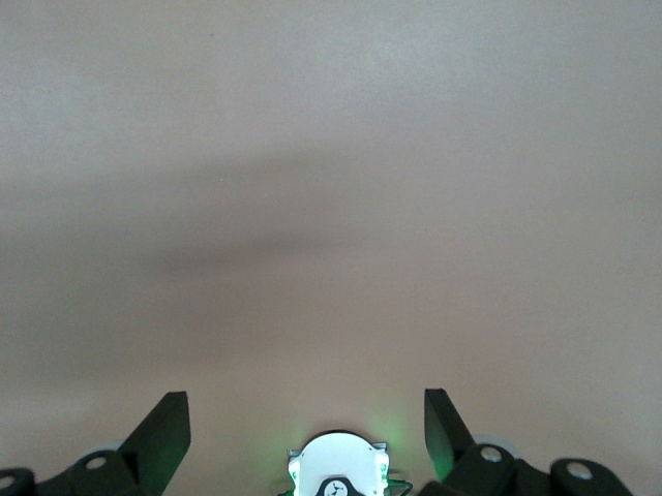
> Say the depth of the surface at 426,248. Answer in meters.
Depth: 0.610 meters.
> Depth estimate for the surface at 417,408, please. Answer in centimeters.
Roughly 72.5 centimeters.
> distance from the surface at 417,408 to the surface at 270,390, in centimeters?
Looks like 26.8 centimeters.
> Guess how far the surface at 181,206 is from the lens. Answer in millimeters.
Estimated at 585 millimeters.
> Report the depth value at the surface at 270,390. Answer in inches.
It's 27.9 inches away.
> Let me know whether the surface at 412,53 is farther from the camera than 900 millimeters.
No
